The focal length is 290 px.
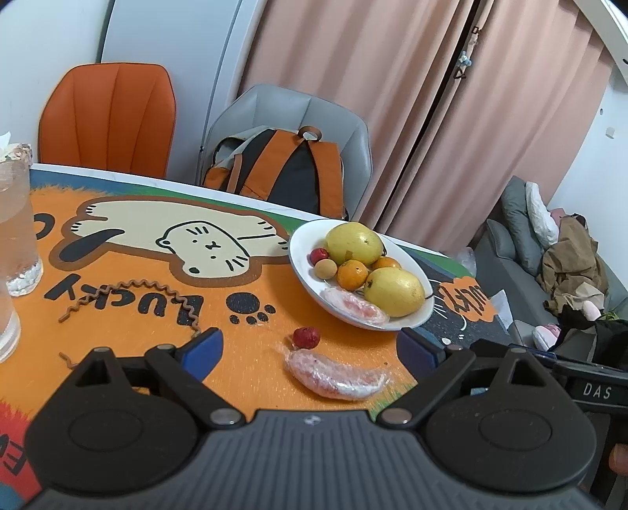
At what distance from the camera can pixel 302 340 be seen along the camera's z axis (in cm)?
27.5

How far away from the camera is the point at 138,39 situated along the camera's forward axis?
0.652 m

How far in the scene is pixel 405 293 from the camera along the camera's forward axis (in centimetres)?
32.6

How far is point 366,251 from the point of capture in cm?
37.9

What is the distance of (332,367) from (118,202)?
0.378m

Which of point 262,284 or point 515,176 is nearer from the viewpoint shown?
point 262,284

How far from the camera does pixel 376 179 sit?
159.5 centimetres

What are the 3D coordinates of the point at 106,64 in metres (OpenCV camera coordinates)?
(-0.684, -0.658, 0.625)

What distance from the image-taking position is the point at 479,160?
1.554 metres

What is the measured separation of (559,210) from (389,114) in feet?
5.747

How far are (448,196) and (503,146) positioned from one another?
54.7cm

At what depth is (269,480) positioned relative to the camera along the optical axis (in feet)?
0.135

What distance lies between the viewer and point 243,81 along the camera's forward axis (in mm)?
1212

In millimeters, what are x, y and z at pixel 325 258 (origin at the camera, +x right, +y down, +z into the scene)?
(20, -4, 385)

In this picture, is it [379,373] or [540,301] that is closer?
[379,373]

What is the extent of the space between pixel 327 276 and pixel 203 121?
33.38 inches

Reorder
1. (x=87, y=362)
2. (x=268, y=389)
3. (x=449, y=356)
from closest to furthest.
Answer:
1. (x=87, y=362)
2. (x=449, y=356)
3. (x=268, y=389)

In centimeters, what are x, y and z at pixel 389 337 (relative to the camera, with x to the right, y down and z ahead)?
(9.8, 9.5, 34.4)

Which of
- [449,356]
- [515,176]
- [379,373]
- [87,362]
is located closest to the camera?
[87,362]

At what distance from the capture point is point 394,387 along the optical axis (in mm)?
286

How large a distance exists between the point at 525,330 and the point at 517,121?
1327 mm

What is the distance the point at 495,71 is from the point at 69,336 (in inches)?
78.40
